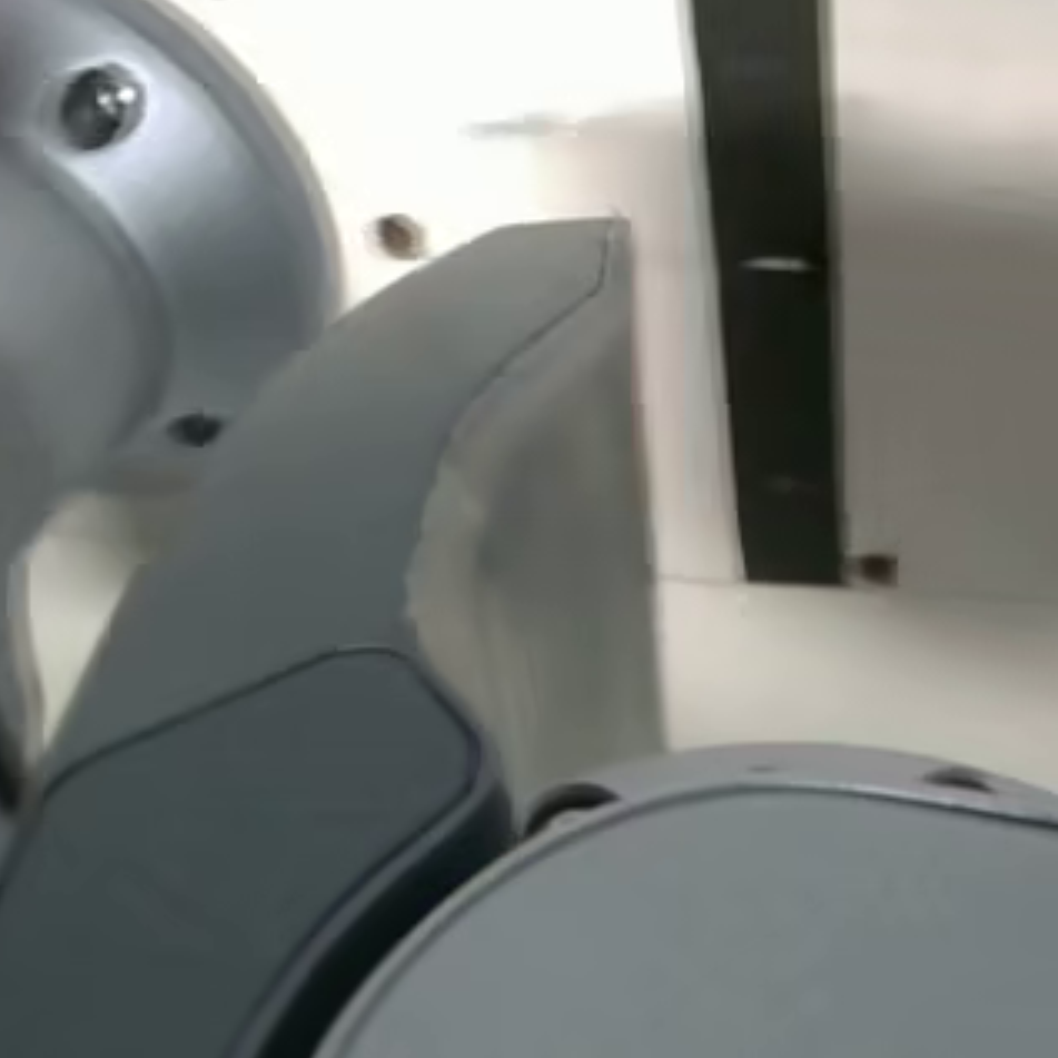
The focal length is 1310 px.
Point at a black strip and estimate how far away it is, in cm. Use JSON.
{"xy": [755, 118], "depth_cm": 19.3}
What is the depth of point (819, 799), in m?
0.06
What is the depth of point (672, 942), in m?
0.06
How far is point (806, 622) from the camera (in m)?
0.25
